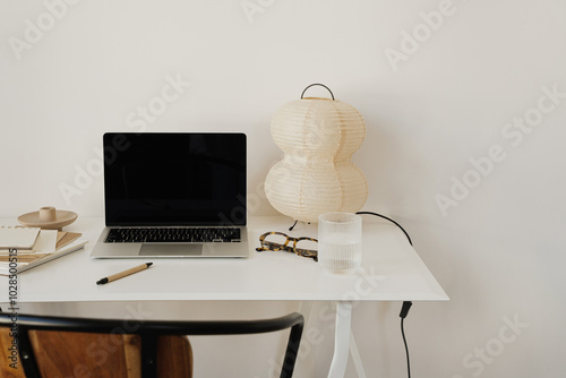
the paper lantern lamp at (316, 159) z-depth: 2.0m
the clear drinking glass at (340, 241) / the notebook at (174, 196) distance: 0.4m
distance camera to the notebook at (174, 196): 2.0m
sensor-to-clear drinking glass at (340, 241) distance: 1.8m
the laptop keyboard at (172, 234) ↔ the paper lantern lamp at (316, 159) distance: 0.3m
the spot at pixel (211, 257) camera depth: 1.9m
